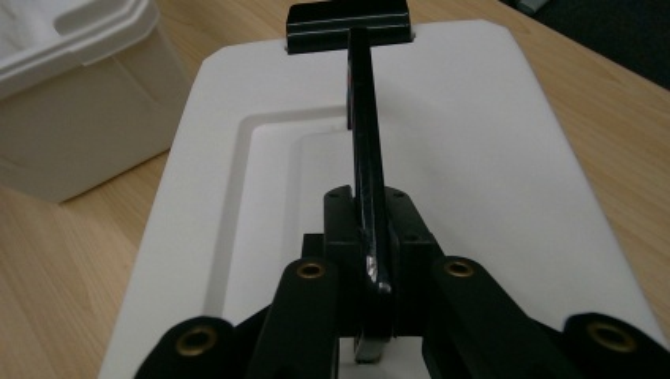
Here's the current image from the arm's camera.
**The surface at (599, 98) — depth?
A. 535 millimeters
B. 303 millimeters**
B

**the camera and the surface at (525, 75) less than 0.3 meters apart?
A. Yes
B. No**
A

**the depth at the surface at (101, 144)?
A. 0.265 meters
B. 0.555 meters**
A

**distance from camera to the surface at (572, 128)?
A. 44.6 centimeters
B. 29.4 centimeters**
B

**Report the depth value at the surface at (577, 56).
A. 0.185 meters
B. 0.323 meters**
B

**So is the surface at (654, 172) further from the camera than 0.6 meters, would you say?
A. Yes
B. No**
B

